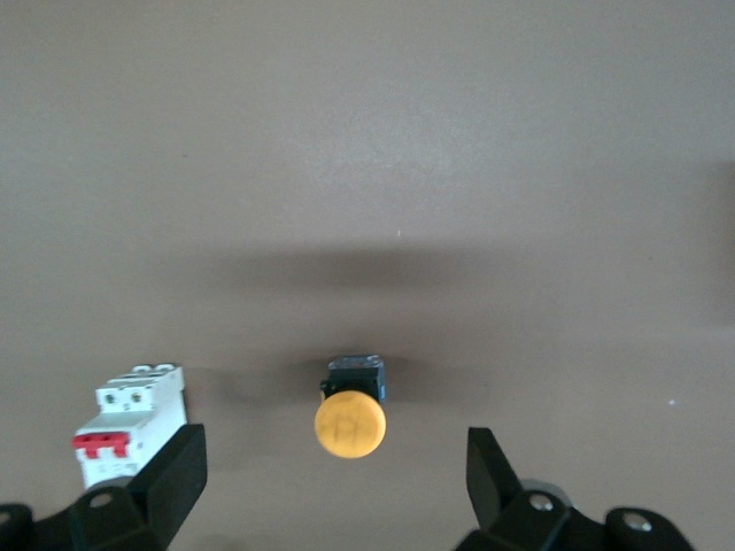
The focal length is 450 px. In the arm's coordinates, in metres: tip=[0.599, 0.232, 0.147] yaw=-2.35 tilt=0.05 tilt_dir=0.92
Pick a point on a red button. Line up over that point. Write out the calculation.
Red button: pixel (90, 442)
Where the gripper would land: (364, 335)
Gap right in the image: about -0.157 m
Gap up in the image: about -0.045 m
Image right, in the arm's axes = (cos(yaw), sin(yaw)) = (cos(-2.35), sin(-2.35)) = (-0.703, -0.711)
Image up, in the arm's axes = (-sin(yaw), cos(yaw)) = (0.711, -0.703)
Move = gap right * image right + gap up * image up = -0.157 * (-0.703, -0.711) + (-0.045) * (0.711, -0.703) = (0.078, 0.143) m
New position = tip + move = (0.599, 0.232) + (0.078, 0.143) = (0.677, 0.375) m
Distance to move = sqrt(0.078^2 + 0.143^2) = 0.163 m
Lined up before moving (within 0.02 m)? 0.163 >= 0.02, so no
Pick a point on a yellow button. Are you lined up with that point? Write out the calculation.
Yellow button: pixel (350, 419)
Where the gripper would land: (364, 335)
Gap right in the image: about -0.004 m
Gap up in the image: about -0.028 m
Image right, in the arm's axes = (cos(yaw), sin(yaw)) = (cos(-2.35), sin(-2.35)) = (-0.703, -0.711)
Image up, in the arm's axes = (-sin(yaw), cos(yaw)) = (0.711, -0.703)
Move = gap right * image right + gap up * image up = -0.004 * (-0.703, -0.711) + (-0.028) * (0.711, -0.703) = (-0.017, 0.023) m
New position = tip + move = (0.599, 0.232) + (-0.017, 0.023) = (0.582, 0.255) m
Distance to move = sqrt((-0.017)^2 + 0.023^2) = 0.029 m
Lined up (within 0.02 m)? 0.029 >= 0.02, so no
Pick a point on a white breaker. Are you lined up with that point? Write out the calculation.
White breaker: pixel (141, 402)
Where the gripper would land: (364, 335)
Gap right in the image: about -0.142 m
Gap up in the image: about -0.033 m
Image right, in the arm's axes = (cos(yaw), sin(yaw)) = (cos(-2.35), sin(-2.35)) = (-0.703, -0.711)
Image up, in the arm's axes = (-sin(yaw), cos(yaw)) = (0.711, -0.703)
Move = gap right * image right + gap up * image up = -0.142 * (-0.703, -0.711) + (-0.033) * (0.711, -0.703) = (0.076, 0.124) m
New position = tip + move = (0.599, 0.232) + (0.076, 0.124) = (0.675, 0.356) m
Distance to move = sqrt(0.076^2 + 0.124^2) = 0.145 m
Lined up (within 0.02 m)? 0.145 >= 0.02, so no
